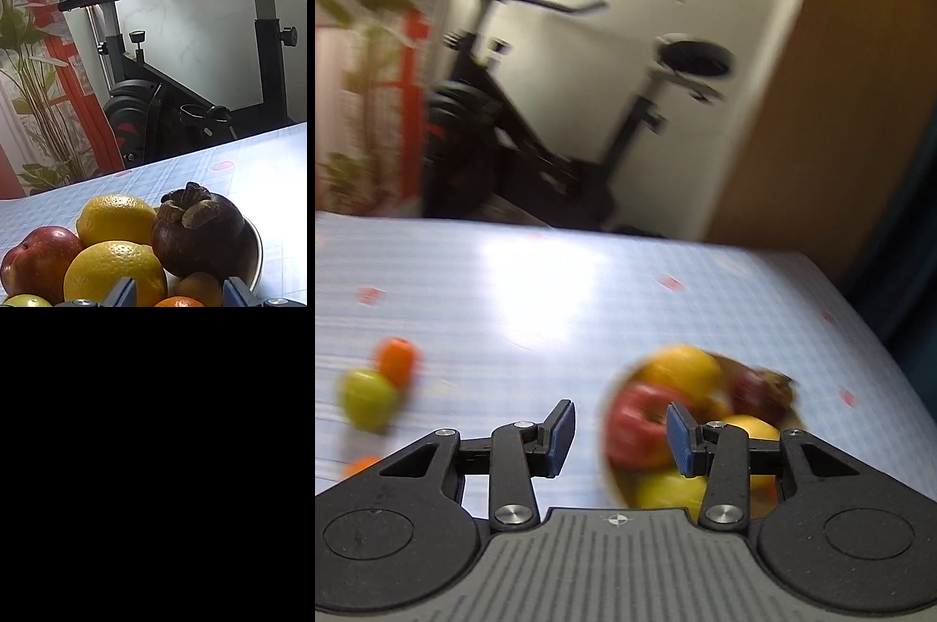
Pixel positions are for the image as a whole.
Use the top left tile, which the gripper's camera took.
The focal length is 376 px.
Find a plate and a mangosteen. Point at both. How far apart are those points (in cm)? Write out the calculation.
Plate: pixel (253, 248), depth ≈ 21.3 cm
Mangosteen: pixel (199, 233), depth ≈ 21.1 cm
Gap across the image ≈ 3.3 cm
Depth gap = 21.3 − 21.1 = 0.2 cm
Total distance = √(gap across the image² + depth gap²) = √(3.3² + 0.2²) = 3.3 cm
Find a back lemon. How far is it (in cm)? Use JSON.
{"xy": [116, 218], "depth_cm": 26.7}
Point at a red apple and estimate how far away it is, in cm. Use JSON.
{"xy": [41, 264], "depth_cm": 23.5}
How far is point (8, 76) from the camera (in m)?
1.028
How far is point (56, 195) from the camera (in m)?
0.573
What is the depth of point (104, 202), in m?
0.276
